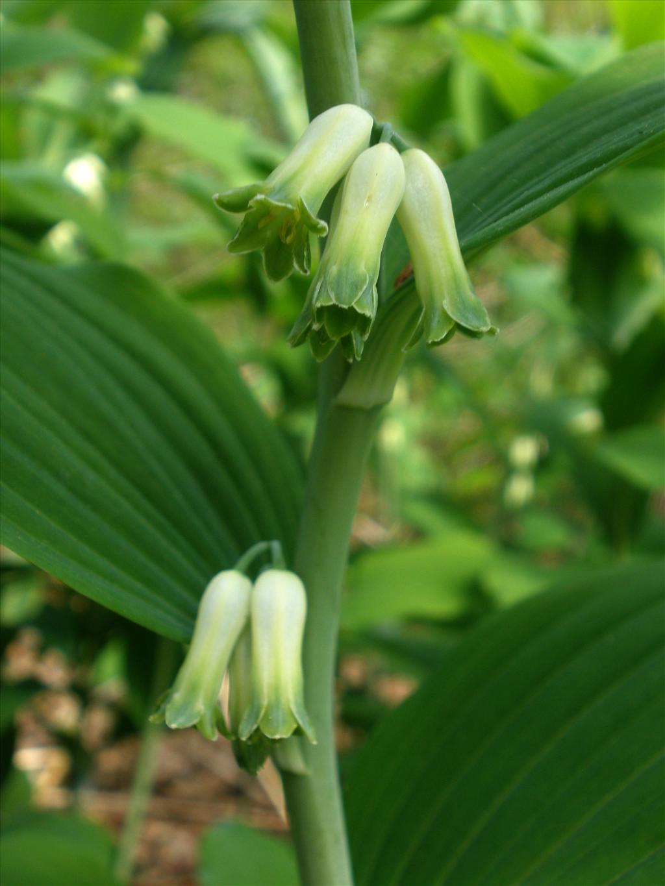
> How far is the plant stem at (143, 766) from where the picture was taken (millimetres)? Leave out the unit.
283
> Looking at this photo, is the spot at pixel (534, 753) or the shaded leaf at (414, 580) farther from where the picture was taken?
shaded leaf at (414, 580)
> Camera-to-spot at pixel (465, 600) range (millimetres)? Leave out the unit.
283
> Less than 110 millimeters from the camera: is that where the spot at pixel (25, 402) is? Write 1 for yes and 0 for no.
0
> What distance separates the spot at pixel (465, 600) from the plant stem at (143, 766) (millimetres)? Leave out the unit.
81
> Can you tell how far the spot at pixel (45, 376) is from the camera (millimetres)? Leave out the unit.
186
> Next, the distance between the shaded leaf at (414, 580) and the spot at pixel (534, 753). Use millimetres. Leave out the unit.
87
